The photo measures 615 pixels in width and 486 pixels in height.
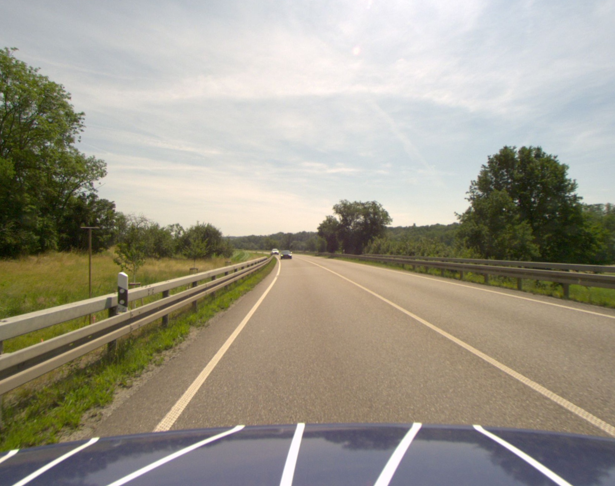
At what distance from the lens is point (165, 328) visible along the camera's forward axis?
6.89 metres

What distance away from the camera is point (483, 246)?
112 ft

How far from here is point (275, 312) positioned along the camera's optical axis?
918cm

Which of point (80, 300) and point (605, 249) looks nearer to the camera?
point (80, 300)

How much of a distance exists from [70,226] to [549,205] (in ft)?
210

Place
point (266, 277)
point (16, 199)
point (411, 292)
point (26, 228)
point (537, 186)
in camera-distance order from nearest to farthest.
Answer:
point (411, 292) < point (266, 277) < point (26, 228) < point (16, 199) < point (537, 186)

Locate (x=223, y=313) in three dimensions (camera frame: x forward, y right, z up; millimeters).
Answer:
(9214, -2271, -1919)

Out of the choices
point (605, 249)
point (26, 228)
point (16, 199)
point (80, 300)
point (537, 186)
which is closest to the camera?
point (80, 300)

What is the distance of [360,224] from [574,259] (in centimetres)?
2670

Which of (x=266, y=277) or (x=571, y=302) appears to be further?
(x=266, y=277)

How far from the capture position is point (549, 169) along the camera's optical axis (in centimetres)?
4937

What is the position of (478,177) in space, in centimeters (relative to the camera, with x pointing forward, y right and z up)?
(5191, 2550, 973)

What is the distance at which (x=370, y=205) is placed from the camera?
2132 inches

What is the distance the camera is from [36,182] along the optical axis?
136 feet

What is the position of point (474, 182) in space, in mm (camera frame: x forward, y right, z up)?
(54006, 25911, 9222)

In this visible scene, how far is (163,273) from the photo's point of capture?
3536 centimetres

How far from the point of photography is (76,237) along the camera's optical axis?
148ft

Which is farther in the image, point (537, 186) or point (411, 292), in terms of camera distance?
point (537, 186)

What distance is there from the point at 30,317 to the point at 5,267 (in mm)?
16994

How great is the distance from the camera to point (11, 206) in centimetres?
3534

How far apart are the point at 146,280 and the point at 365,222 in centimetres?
3422

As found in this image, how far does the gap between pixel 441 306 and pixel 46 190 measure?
164 ft

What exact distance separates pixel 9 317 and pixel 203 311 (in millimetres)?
16214
